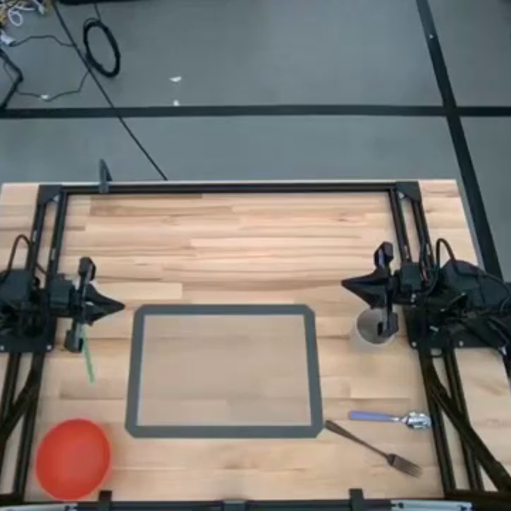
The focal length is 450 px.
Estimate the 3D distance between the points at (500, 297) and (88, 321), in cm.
78.3
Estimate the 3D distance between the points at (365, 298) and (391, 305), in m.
0.05
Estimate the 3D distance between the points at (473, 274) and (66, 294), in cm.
71.7
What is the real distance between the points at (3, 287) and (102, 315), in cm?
18.6
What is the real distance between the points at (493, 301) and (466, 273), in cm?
12.3
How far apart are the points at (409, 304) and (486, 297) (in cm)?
14.4
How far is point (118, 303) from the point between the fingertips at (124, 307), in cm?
1.4
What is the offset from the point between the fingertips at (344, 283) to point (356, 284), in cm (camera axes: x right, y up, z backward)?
2.2, -0.2, 0.9
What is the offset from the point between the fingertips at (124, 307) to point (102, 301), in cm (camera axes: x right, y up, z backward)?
-4.0, 1.1, 0.4
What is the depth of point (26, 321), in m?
0.92
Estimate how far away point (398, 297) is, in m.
0.83
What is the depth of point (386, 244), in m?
0.88
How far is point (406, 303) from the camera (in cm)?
85.2
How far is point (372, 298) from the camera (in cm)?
87.0
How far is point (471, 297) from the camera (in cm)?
83.0
